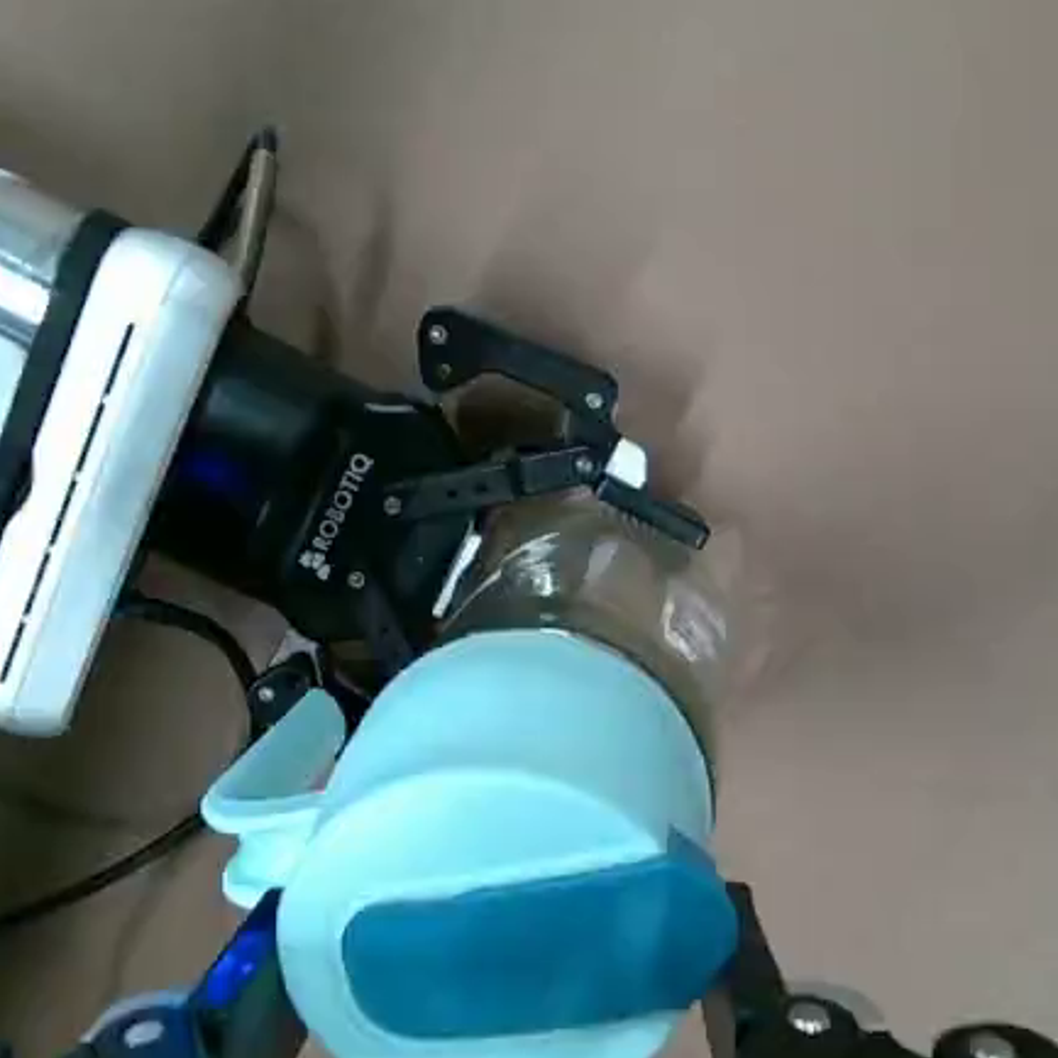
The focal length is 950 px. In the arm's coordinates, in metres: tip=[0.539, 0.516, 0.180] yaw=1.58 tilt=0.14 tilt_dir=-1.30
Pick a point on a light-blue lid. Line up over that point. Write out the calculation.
Light-blue lid: at (502, 897)
Where the gripper would land: (510, 914)
Gap right in the image ≈ 0.005 m
Gap up in the image ≈ 0.020 m
Image right, in the arm's axes = (cos(yaw), sin(yaw)) = (cos(1.58), sin(1.58)) = (-0.009, 1.000)
Image up, in the arm's axes = (-sin(yaw), cos(yaw)) = (-1.000, -0.009)
Move = gap right * image right + gap up * image up = 0.005 * (-0.009, 1.000) + 0.020 * (-1.000, -0.009) = (-0.020, 0.005) m
New position = tip + move = (0.539, 0.516) + (-0.020, 0.005) = (0.519, 0.521) m
Length of the move = sqrt((-0.020)^2 + 0.005^2) = 0.021 m
Lined up already (within 0.02 m)? 0.021 >= 0.02, so no
